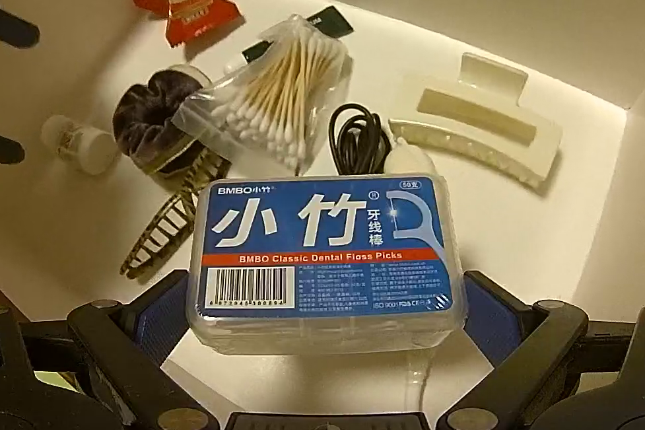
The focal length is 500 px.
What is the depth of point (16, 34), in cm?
20.9
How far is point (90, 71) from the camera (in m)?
0.314
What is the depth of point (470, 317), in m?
0.121
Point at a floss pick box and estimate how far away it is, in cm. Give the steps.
Location: (325, 251)
Opposite edges: (189, 272), (457, 258)
Size in pixels = sqrt((457 - 189)^2 + (272 - 258)^2) = 268 px
Physical size: about 7.3 cm
Distance from the camera = focal length * physical size / size in pixels = 500 * 7.3 / 268 = 13.6 cm
